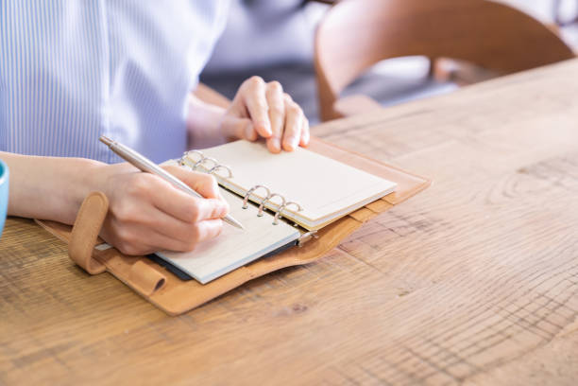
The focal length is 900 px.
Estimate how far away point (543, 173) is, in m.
0.906
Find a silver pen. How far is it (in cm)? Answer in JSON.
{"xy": [156, 171], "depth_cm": 68.0}
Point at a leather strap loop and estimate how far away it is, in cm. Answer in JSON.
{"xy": [88, 232], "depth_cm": 66.1}
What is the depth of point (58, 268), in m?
0.682
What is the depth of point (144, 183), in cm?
65.9
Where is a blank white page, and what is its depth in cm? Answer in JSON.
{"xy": [299, 181], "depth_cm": 77.3}
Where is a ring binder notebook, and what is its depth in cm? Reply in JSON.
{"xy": [195, 291], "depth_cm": 64.2}
